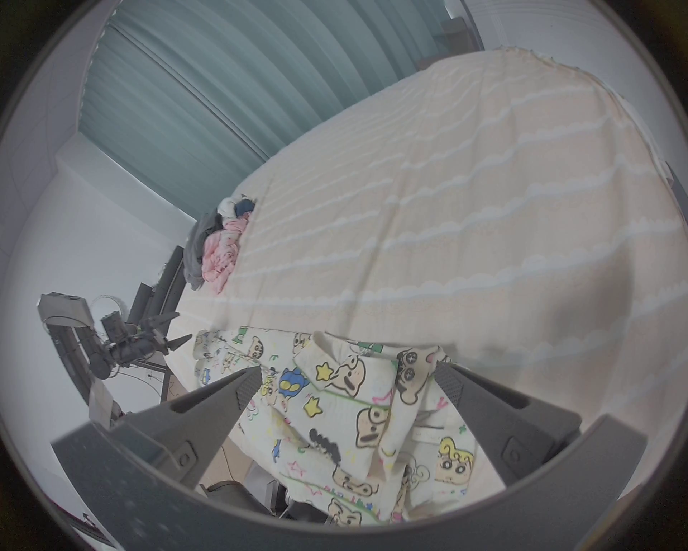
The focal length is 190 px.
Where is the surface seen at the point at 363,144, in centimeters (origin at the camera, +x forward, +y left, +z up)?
(45.5, -5.7, 36.9)

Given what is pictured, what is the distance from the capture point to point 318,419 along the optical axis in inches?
5.95

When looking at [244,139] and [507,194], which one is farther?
[244,139]

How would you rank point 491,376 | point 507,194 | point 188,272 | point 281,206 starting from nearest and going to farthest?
point 491,376
point 507,194
point 281,206
point 188,272

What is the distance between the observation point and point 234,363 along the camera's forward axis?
0.969ft

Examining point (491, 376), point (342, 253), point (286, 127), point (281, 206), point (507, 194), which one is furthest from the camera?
point (286, 127)

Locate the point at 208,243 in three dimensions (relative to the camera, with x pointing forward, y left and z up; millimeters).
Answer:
(598, 508, 122)

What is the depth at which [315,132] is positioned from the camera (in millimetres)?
864

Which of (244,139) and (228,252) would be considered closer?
(228,252)

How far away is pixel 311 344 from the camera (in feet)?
0.71

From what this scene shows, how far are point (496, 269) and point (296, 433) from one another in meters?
0.30

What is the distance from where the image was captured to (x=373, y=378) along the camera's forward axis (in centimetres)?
14.1

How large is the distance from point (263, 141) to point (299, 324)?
5.413ft

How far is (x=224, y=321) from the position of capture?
17.22 inches

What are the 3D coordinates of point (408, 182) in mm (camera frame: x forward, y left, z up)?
(279, -107, 154)

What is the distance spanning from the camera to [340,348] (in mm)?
222

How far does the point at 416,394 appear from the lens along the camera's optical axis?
12.3 centimetres

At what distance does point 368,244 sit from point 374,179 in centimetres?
16.2

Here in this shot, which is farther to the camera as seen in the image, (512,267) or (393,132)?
(393,132)

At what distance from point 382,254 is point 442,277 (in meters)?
0.09

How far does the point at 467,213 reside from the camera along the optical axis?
0.19m

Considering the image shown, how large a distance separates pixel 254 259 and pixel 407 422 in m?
0.50

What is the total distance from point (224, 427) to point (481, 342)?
0.19 m
